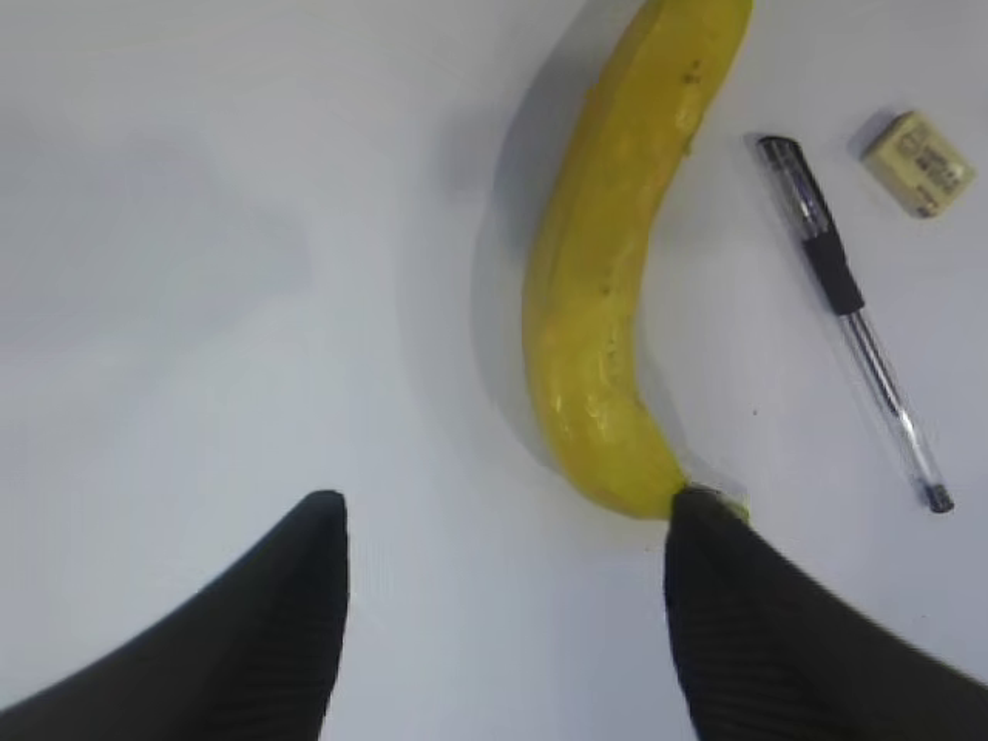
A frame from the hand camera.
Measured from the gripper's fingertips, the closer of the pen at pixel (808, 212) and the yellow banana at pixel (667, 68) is the yellow banana.
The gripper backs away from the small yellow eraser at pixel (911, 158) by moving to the left.
